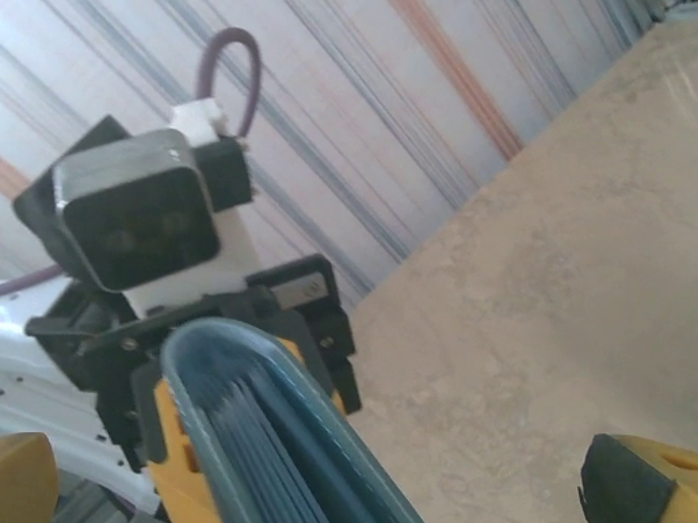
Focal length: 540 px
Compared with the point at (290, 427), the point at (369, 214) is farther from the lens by 69.3 centimetres.
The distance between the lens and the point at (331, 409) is 8.9 centimetres.
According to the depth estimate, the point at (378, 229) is 79.2 centimetres from the camera.
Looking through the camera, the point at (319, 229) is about 76.7 centimetres away.
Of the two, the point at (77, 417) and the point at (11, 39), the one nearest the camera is the point at (77, 417).
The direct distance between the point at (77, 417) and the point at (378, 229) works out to 48.9 centimetres.
